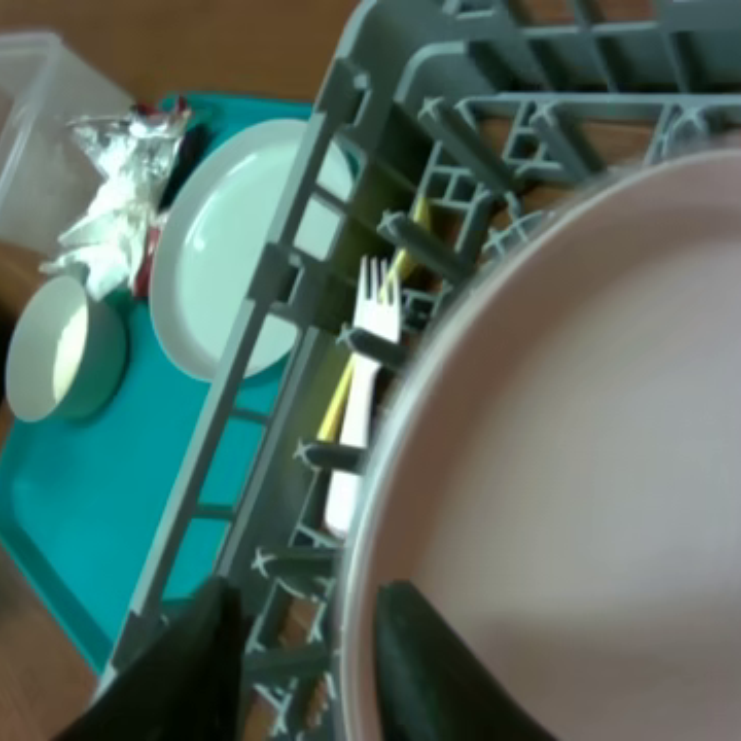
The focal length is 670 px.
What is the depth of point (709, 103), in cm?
27.9
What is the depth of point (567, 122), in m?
0.295
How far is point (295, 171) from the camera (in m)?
0.318
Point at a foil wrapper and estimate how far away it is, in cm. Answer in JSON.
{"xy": [130, 143], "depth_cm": 51.7}
